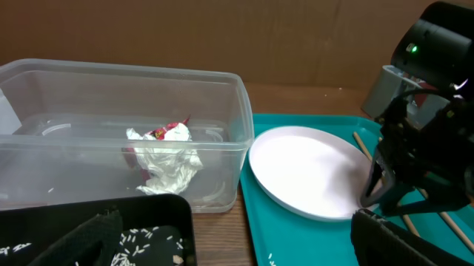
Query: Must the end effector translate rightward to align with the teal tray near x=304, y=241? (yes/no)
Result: Yes
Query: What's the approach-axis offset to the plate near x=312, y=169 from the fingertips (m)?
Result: 0.227 meters
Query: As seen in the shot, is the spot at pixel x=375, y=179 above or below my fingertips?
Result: Above
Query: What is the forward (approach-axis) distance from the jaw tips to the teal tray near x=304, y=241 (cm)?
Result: 11.5 centimeters
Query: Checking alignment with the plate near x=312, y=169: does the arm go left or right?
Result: Right
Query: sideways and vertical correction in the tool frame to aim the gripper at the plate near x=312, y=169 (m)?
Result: Right: 0.110 meters, then down: 0.133 meters
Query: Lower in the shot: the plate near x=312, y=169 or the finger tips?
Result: The finger tips
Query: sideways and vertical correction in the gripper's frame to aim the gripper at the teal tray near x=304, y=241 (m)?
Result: Right: 0.074 meters, then down: 0.152 meters
